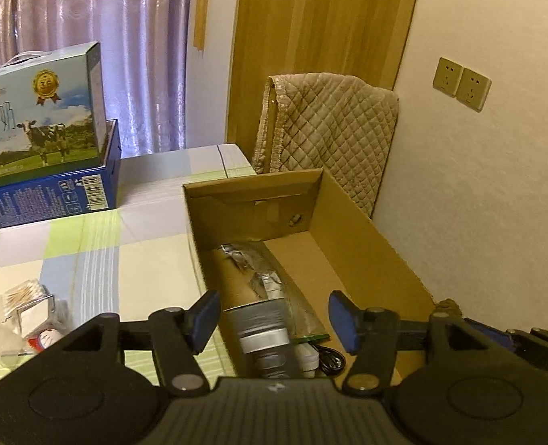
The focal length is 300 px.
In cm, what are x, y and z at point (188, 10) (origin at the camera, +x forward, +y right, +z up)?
(106.2, -38.3, 94.7)

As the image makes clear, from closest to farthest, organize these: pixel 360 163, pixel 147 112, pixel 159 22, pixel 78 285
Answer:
pixel 78 285 → pixel 360 163 → pixel 159 22 → pixel 147 112

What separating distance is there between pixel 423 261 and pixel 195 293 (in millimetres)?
702

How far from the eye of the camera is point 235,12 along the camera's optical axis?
536 mm

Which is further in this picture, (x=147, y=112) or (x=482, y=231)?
(x=147, y=112)

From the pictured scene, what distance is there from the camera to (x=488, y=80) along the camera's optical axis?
1.682 feet

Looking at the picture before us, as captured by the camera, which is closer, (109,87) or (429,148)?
(429,148)

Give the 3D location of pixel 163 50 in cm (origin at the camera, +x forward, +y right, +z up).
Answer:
(114.7, -50.4, 78.4)

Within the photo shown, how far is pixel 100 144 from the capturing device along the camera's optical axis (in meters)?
0.451

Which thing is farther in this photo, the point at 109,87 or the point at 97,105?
the point at 109,87

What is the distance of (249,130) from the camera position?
0.732 metres

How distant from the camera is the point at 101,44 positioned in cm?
103.0

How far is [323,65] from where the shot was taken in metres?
0.681

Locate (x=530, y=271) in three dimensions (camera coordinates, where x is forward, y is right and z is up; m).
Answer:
(0.499, 0.591, -0.113)

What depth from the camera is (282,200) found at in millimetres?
448

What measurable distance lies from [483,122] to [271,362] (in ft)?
2.305

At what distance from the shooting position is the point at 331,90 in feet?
2.262

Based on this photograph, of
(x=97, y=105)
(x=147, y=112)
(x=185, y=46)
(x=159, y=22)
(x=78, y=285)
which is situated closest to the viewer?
(x=78, y=285)

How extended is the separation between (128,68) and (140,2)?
329mm

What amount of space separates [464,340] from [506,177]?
67.6 cm

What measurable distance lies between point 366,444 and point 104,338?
0.075m

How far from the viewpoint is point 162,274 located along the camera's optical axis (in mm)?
421

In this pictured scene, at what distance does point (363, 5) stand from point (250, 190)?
0.600 meters
